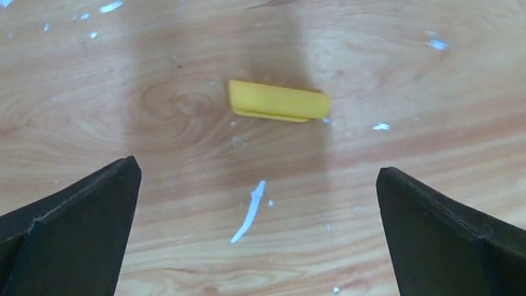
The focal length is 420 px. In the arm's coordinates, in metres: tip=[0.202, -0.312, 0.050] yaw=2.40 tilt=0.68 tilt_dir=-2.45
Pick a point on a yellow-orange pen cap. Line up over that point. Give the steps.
Yellow-orange pen cap: at (259, 100)
Going straight down, the gripper lands at: (249, 145)
Offset right in the image ≈ 0.004 m
Offset up in the image ≈ 0.021 m
Image right, in the arm's axes = (cos(yaw), sin(yaw)) = (cos(2.40), sin(2.40)) = (-0.737, 0.675)
Image up, in the arm's axes = (-sin(yaw), cos(yaw)) = (-0.675, -0.737)
Move = offset right * image right + offset up * image up = 0.004 * (-0.737, 0.675) + 0.021 * (-0.675, -0.737) = (-0.017, -0.013) m
Target = tip + move = (0.202, -0.312) + (-0.017, -0.013) = (0.185, -0.325) m
Distance to move = sqrt((-0.017)^2 + (-0.013)^2) = 0.021 m
Already lined up (within 0.02 m)? 0.021 >= 0.02, so no
